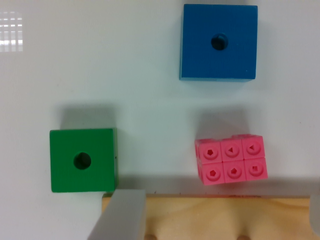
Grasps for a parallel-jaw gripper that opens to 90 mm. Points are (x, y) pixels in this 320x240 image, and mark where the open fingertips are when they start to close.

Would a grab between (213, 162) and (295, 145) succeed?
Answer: No

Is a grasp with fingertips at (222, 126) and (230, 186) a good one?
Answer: Yes

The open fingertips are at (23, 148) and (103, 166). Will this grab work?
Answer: No

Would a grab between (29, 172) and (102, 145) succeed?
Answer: No

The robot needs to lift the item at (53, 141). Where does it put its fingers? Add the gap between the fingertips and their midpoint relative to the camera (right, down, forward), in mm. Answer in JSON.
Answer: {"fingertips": [[45, 158], [127, 156]], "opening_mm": 83, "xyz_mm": [-75, 39, 313]}

